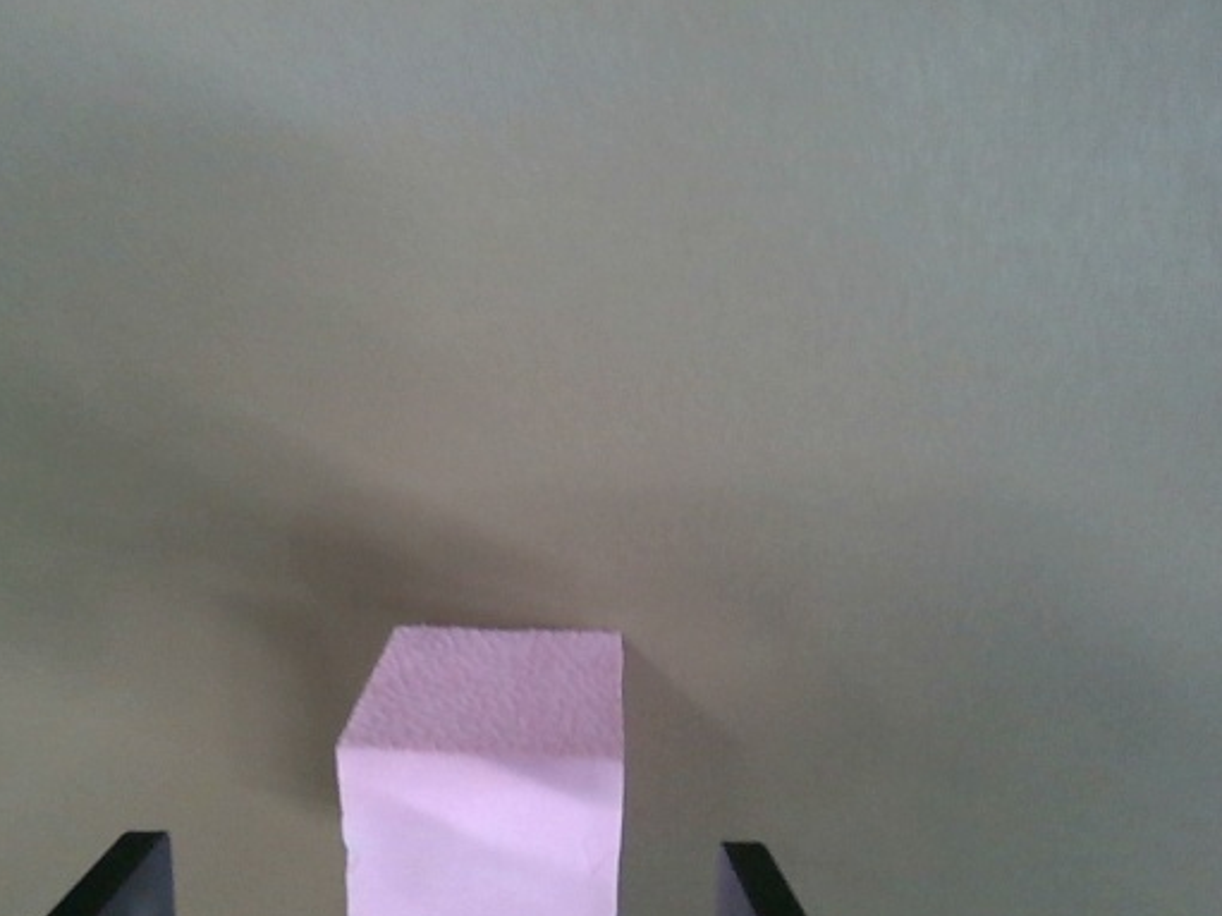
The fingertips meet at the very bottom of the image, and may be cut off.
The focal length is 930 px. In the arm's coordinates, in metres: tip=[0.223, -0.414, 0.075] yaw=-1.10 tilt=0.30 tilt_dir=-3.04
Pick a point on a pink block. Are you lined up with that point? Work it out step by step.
Pink block: at (486, 840)
Spot straight below the gripper: (465, 804)
Gap right in the picture ≈ 0.004 m
Gap up in the picture ≈ -0.009 m
Picture right, in the arm's axes = (cos(yaw), sin(yaw)) = (cos(-1.10), sin(-1.10)) = (0.454, -0.891)
Picture up, in the arm's axes = (-sin(yaw), cos(yaw)) = (0.891, 0.454)
Move = gap right × picture right + gap up × picture up = 0.004 × (0.454, -0.891) + (-0.009) × (0.891, 0.454) = (-0.006, -0.008) m
Target = tip + move = (0.223, -0.414) + (-0.006, -0.008) = (0.217, -0.422) m
Length of the move = √((-0.006)² + (-0.008)²) = 0.010 m
Lined up (within 0.02 m)? 0.010 < 0.02, so yes
